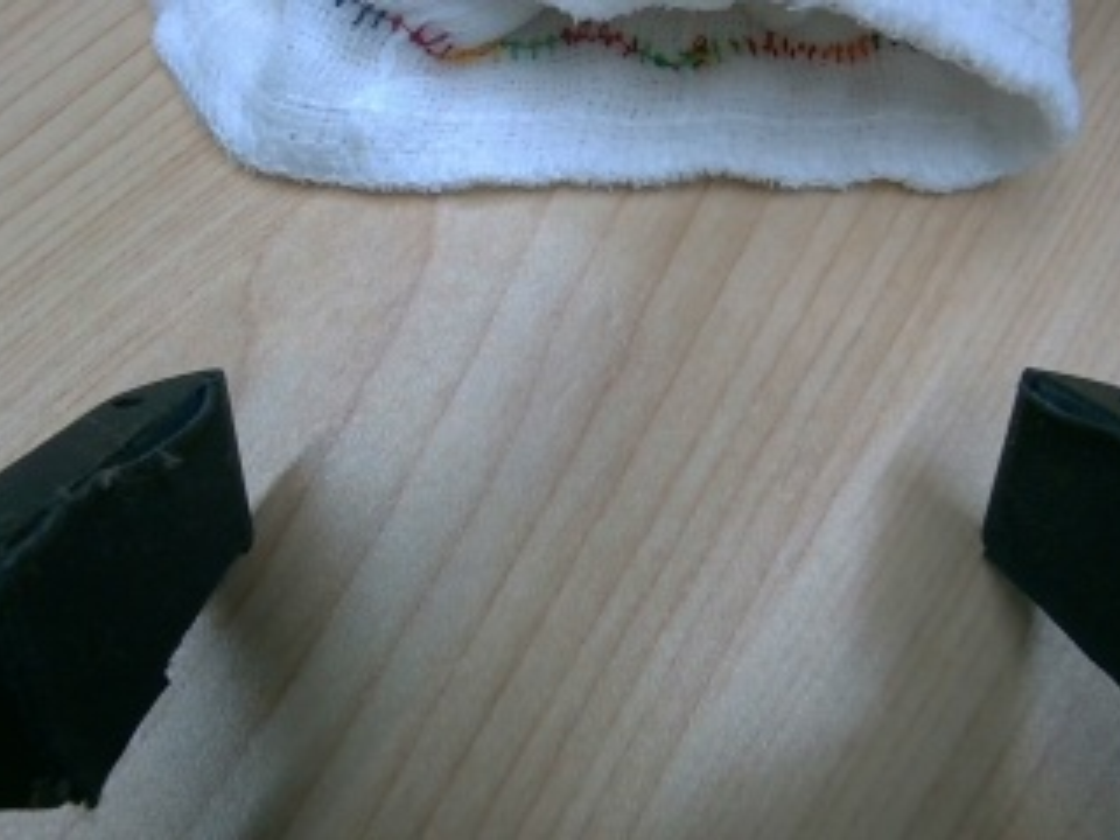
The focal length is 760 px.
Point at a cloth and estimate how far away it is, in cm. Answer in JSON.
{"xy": [369, 96], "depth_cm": 11.7}
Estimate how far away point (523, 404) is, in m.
0.103
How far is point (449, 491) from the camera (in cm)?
9.8
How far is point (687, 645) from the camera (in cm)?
9.1
